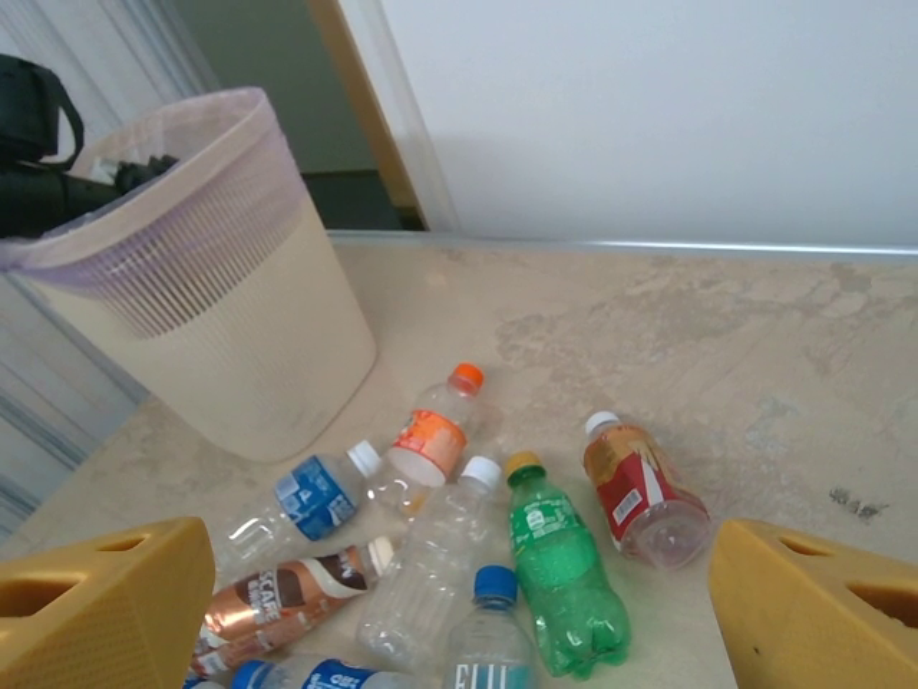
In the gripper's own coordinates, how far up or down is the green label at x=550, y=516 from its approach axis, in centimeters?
21.0 down

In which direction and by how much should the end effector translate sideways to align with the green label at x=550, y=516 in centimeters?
6.2 right

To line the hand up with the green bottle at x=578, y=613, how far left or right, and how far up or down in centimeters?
7.3 right; 23.4 down

